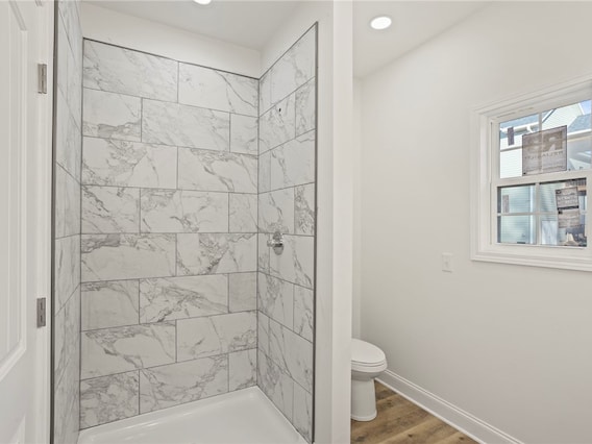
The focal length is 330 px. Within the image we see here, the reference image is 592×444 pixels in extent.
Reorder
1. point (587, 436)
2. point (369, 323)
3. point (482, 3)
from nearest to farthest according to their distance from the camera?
point (587, 436), point (482, 3), point (369, 323)

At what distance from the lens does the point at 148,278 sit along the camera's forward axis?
7.37 feet

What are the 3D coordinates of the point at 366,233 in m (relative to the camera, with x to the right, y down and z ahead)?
(0.66, 0.11, 3.08)

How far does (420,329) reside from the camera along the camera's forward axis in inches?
99.9

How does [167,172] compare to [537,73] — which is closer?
[537,73]

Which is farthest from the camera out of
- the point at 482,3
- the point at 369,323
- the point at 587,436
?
the point at 369,323

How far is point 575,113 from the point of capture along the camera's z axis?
1812 millimetres

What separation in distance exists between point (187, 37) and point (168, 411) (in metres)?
2.59

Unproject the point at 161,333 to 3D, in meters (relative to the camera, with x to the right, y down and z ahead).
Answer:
(-0.92, 0.75, 2.27)

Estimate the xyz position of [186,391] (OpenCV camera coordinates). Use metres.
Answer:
(-0.77, 1.18, 2.33)

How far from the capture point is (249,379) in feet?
8.38

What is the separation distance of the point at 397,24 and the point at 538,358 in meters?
2.29

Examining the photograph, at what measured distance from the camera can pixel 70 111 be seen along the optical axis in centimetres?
160

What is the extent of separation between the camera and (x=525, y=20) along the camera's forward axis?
1907mm

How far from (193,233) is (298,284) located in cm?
87

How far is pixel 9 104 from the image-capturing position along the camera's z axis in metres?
0.85

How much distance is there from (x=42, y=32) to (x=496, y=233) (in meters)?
2.52

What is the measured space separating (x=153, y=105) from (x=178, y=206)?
701mm

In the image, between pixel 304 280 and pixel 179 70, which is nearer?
pixel 304 280

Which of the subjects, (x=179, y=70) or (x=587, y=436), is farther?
(x=179, y=70)

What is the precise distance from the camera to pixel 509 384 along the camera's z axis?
1.96 meters

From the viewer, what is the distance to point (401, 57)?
272 centimetres

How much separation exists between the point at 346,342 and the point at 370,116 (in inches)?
82.8
